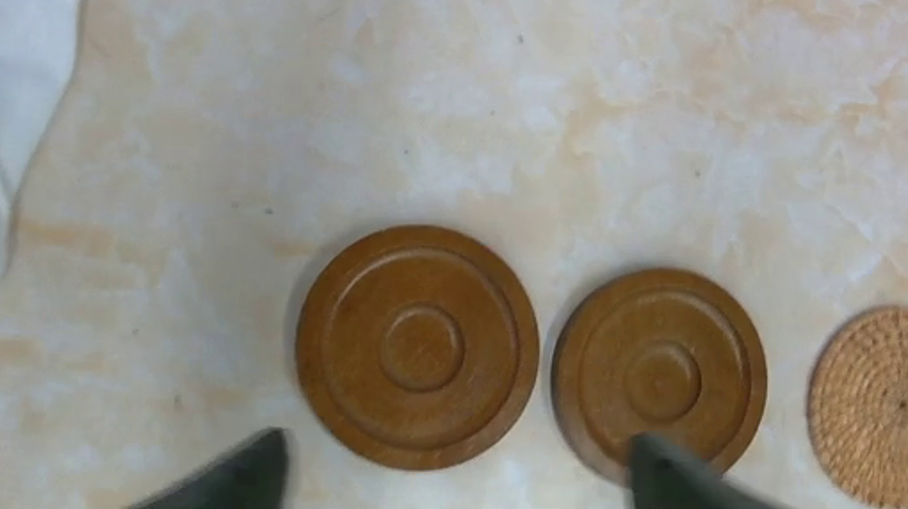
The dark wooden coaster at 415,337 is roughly 0.108 meters across.
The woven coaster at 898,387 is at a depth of 0.363 meters.
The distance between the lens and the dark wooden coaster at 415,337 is 0.312 meters.
